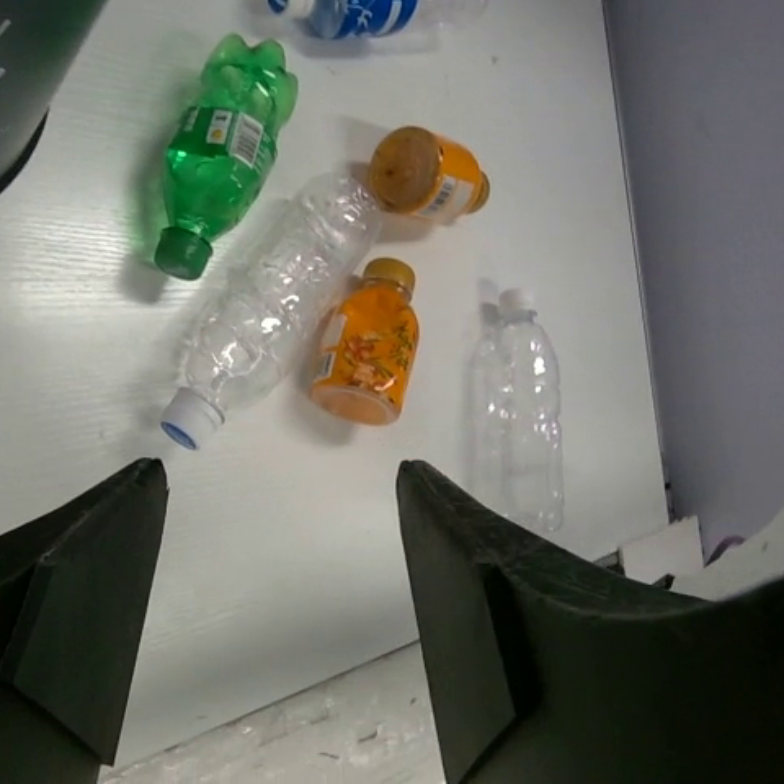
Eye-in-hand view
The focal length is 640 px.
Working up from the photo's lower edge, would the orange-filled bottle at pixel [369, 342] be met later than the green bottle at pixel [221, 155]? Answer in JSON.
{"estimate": "no"}

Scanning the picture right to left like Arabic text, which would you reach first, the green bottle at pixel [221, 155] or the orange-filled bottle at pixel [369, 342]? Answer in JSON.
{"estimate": "the orange-filled bottle"}

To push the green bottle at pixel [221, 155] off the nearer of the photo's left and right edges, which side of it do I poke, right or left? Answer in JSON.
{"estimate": "right"}

